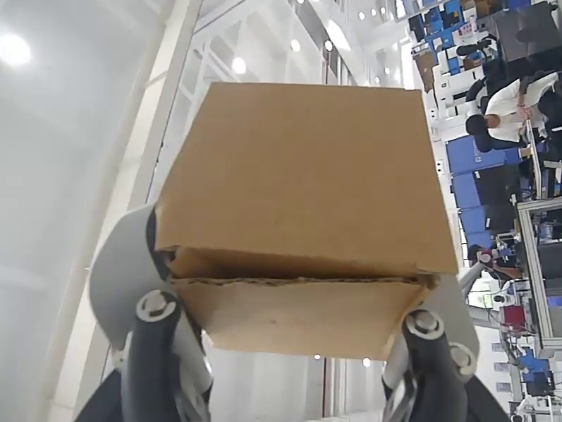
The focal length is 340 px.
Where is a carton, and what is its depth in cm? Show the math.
Location: (304, 197)
Endpoints: (156, 212), (448, 228)
Apparent span = sqrt((448 - 156)**2 + (228 - 212)**2) = 292 px
True span ~ 7.8 cm
Distance = focal length * true span / apparent span = 340 * 7.8 / 292 = 9.1 cm
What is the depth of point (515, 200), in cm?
292.3
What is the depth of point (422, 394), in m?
0.08
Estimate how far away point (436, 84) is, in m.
4.47
